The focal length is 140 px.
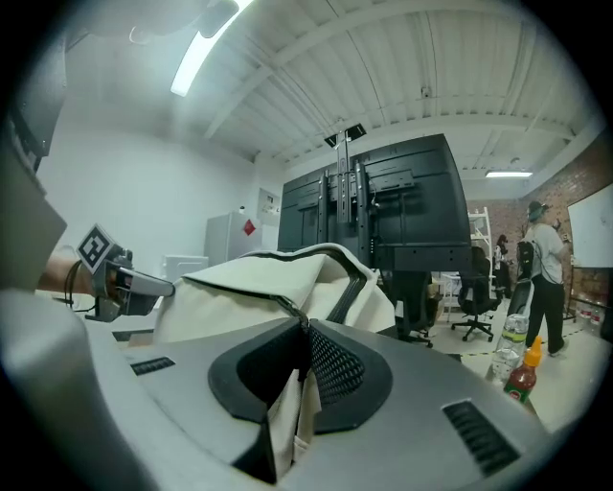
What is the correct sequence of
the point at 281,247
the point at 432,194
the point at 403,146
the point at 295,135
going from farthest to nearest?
the point at 295,135 > the point at 281,247 > the point at 403,146 > the point at 432,194

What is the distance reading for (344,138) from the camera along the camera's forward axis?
0.744 meters

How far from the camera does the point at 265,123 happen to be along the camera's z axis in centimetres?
180.9

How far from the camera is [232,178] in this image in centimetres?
209.5

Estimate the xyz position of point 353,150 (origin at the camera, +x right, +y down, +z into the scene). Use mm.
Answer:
(779, -1510, 2042)

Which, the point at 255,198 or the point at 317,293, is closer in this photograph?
the point at 317,293

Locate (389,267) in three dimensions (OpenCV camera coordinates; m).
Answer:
(0.379, 0.107, 0.600)

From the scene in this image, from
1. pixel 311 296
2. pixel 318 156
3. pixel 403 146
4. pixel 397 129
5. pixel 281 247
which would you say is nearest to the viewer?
pixel 311 296

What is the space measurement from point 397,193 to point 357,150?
6.345ft

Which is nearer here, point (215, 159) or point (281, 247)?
point (281, 247)

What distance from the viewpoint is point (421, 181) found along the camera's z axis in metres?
0.551

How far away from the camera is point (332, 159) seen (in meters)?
2.597

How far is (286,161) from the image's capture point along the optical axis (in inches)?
111.09

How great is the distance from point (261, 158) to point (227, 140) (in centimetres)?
70.1

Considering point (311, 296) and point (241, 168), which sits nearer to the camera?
point (311, 296)

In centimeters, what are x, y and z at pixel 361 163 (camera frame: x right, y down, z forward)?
(27.5, -39.4, 63.4)

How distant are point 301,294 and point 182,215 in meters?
2.141

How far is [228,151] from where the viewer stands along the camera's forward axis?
6.629ft

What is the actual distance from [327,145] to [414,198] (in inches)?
91.60

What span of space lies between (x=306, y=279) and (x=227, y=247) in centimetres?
156.6

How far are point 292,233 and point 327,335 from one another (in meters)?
1.006

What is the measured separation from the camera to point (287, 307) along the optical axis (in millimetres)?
131

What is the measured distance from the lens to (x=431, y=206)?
52.4cm
